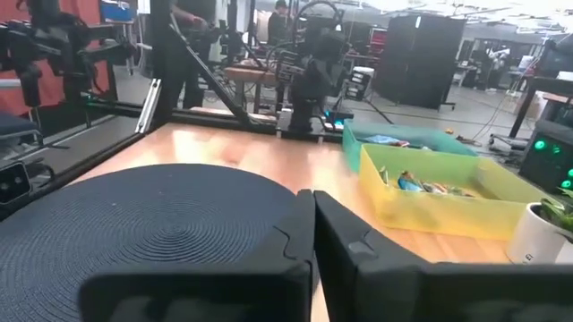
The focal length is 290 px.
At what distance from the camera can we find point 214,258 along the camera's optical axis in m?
0.320

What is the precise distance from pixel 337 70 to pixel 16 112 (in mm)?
2605

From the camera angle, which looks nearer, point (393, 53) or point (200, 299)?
point (200, 299)

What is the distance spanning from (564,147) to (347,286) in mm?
3887

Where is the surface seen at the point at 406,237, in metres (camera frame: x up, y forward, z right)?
(-0.110, 0.403, 0.170)

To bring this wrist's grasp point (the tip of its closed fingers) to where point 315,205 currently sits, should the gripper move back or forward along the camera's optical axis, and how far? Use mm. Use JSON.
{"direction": "back", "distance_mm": 18}

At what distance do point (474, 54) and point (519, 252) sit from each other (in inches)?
224.04

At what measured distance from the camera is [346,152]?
66.3cm

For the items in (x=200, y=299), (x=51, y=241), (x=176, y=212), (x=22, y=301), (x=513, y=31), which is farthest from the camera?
(x=513, y=31)

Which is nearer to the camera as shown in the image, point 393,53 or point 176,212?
point 176,212

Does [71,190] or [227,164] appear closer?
[71,190]

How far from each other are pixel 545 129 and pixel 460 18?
2.574 metres

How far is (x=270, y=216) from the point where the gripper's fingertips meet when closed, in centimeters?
30.9

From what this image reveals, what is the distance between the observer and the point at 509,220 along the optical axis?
402 millimetres

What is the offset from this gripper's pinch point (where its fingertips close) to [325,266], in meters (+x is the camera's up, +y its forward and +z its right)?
(-0.014, -0.022, 0.001)

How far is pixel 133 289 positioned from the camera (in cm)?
3.4

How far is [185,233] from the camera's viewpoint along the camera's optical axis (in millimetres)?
354

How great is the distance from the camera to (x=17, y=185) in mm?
361

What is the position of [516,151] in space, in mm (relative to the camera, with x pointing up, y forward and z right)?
(97, 3588, 2904)

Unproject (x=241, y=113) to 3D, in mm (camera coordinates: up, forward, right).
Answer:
(120, 748, -115)

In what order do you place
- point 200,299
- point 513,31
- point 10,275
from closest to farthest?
point 200,299 < point 10,275 < point 513,31

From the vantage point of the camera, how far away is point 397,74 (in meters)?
5.214

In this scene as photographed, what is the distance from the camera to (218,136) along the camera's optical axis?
700 millimetres

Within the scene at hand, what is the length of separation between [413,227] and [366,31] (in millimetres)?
5383

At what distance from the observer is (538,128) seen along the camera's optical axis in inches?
123.59

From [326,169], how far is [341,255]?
529 millimetres

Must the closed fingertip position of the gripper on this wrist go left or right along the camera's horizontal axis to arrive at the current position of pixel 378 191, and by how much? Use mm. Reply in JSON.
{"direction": "right", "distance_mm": 128}
